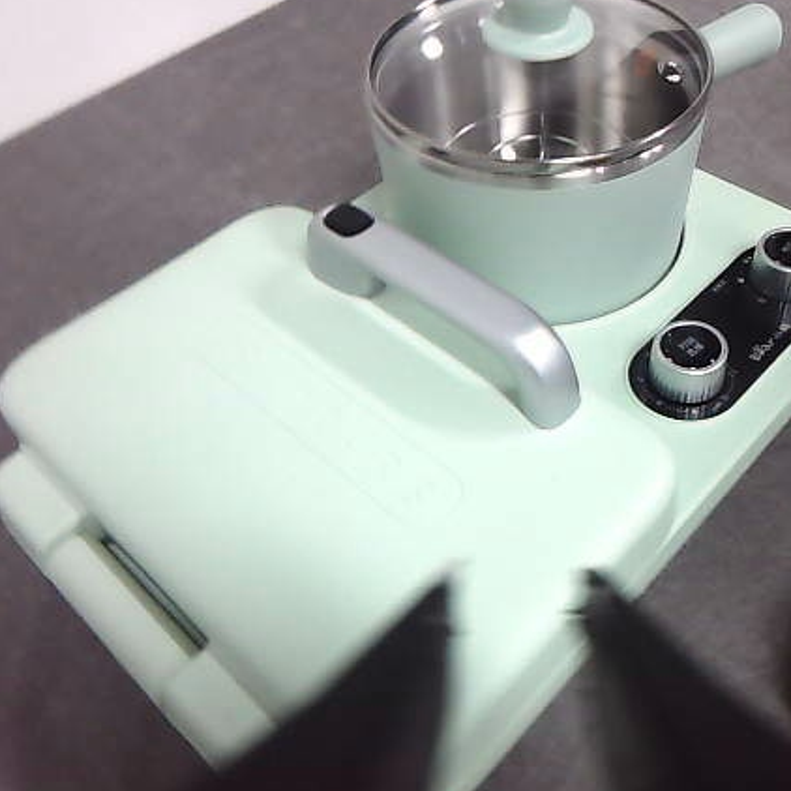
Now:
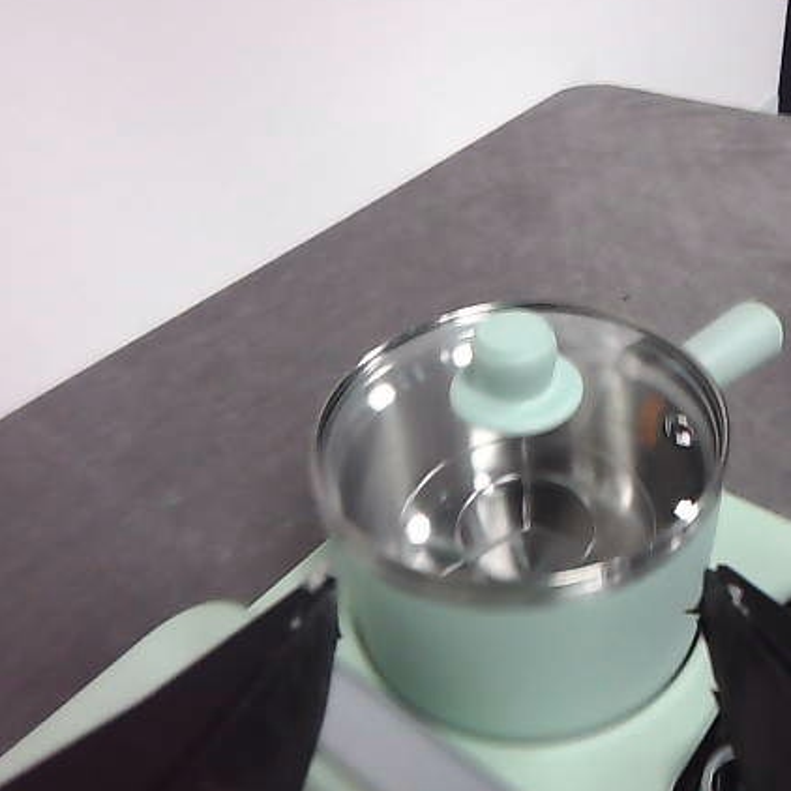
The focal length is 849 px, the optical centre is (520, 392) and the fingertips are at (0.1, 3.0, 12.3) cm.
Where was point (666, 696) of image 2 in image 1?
[637, 303]
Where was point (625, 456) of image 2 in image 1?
[620, 128]
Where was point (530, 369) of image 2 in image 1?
[549, 1]
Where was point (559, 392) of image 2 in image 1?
[572, 32]
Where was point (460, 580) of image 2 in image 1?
[485, 163]
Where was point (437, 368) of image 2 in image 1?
[476, 32]
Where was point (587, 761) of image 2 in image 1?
[574, 336]
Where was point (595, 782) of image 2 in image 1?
[578, 349]
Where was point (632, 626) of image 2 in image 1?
[618, 227]
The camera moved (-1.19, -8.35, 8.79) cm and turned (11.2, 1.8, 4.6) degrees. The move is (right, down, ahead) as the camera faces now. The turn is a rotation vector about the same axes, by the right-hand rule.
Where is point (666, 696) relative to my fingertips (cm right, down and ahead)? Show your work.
Match in image 1: (637, 303)
Lens distortion: small
Without the rotation = (637, 303) rotated by (-11.2, -1.8, -4.6) degrees = (609, 461)
Shift in y = 461 - 696 = -235 px
Pixels from centre = 461 - 392 = 69 px
Depth = (focal length * move down - pixels from centre * move ahead) / shift = (849 * (-8.35) - 69 * 8.79) / (-235) = (-7089.15 - 606.51) / (-235) = -7695.66 / (-235) = 32.7 cm
Right of the camera = (x - centre x) * depth / focal length = (666 - 520) * 32.7 / 849 = 5.6 cm
Down from the camera = (y - centre y) * depth / focal length = (696 - 392) * 32.7 / 849 = 11.7 cm
Offset = (right, down, depth) - fingertips = (5.6, 11.7, 32.7) - (0.1, 3.0, 12.3) = (5.5, 8.7, 20.4) cm
Between the fingers? no
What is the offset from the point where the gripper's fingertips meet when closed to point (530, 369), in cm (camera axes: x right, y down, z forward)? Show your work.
Match in image 1: (549, 1)
Lens distortion: small
Without the rotation = (549, 1) rotated by (-11.2, -1.8, -4.6) degrees = (498, 188)
Shift in y = 188 - 369 = -181 px
Pixels from centre = 188 - 392 = -204 px
Depth = (focal length * move down - pixels from centre * move ahead) / shift = (849 * (-8.35) - (-204) * 8.79) / (-181) = (-7089.15 - (-1793.16)) / (-181) = -5295.99 / (-181) = 29.3 cm
Right of the camera = (x - centre x) * depth / focal length = (530 - 520) * 29.3 / 849 = 0.3 cm
Down from the camera = (y - centre y) * depth / focal length = (369 - 392) * 29.3 / 849 = -0.8 cm
Offset = (right, down, depth) - fingertips = (0.3, -0.8, 29.3) - (0.1, 3.0, 12.3) = (0.2, -3.8, 17.0) cm
Between the fingers? no
